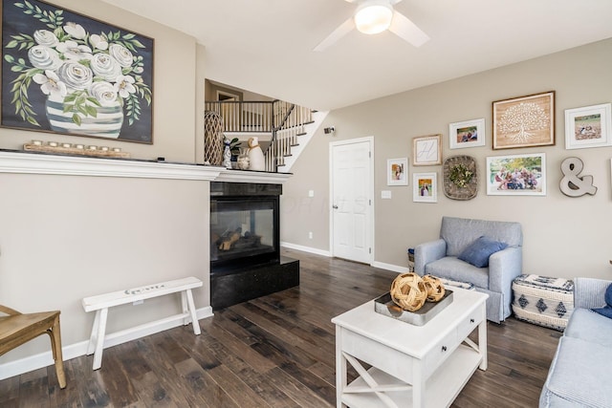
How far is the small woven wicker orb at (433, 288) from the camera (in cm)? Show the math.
Opposite edges: (433, 276), (433, 302)
True size: about 14.7 cm
Size in the image = 302 - 276 = 26 px
Focal length: about 300 px
Distance from the camera = focal length * true size / size in the image = 300 * 14.7 / 26 = 169.6 cm
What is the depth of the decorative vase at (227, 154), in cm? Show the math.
Opposite edges: (226, 140), (227, 168)
True size: about 29.2 cm
Size in the image = sqrt((227 - 226)^2 + (168 - 140)^2) = 28 px
Distance from the camera = focal length * true size / size in the image = 300 * 29.2 / 28 = 312.9 cm
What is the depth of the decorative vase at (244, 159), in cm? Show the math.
Opposite edges: (243, 148), (243, 170)
True size: about 24.5 cm
Size in the image = 170 - 148 = 22 px
Distance from the camera = focal length * true size / size in the image = 300 * 24.5 / 22 = 334.1 cm
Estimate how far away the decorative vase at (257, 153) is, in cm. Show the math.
Opposite edges: (255, 137), (257, 171)
True size: about 39.3 cm
Size in the image = sqrt((257 - 255)^2 + (171 - 137)^2) = 34 px
Distance from the camera = focal length * true size / size in the image = 300 * 39.3 / 34 = 346.8 cm
